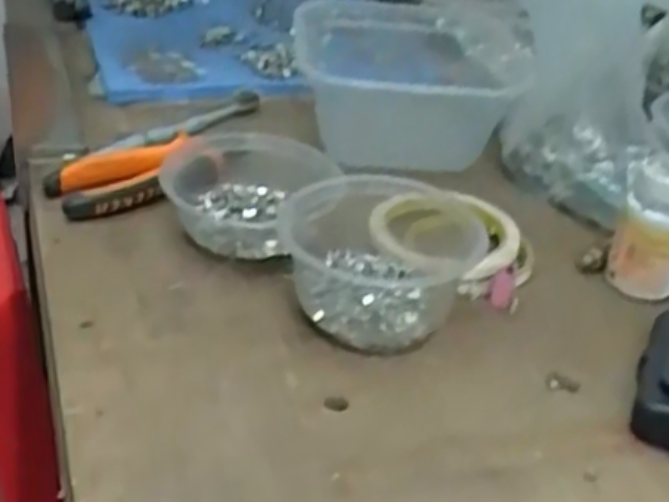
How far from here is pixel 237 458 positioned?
46.2cm

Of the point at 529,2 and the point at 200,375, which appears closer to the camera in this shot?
the point at 200,375

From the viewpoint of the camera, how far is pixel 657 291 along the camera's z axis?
60.4 centimetres

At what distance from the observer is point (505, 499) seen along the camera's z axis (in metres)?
0.463

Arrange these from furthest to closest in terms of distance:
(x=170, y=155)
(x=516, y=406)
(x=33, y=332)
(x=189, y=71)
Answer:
(x=33, y=332), (x=189, y=71), (x=170, y=155), (x=516, y=406)

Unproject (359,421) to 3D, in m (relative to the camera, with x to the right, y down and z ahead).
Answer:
(0.013, 0.088, 0.492)

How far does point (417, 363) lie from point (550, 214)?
0.210m

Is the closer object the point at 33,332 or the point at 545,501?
the point at 545,501

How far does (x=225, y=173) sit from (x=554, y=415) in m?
0.271

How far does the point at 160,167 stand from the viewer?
63.1 cm

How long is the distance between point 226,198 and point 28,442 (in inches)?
19.73

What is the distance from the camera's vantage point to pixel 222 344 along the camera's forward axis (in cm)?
53.8

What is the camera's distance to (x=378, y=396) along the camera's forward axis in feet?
1.668

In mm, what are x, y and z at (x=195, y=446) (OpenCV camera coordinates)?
(-68, 96, 468)

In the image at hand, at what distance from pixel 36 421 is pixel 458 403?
23.89 inches

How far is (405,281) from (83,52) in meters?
0.437

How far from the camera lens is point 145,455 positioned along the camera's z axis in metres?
0.456

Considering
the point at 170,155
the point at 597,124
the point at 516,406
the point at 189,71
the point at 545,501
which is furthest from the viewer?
the point at 189,71

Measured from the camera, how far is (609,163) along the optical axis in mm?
703

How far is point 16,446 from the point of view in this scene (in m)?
0.999

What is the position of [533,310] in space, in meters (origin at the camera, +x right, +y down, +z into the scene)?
(0.121, 0.036, 0.587)

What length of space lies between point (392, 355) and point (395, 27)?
0.421 metres

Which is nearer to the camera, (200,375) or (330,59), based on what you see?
(200,375)
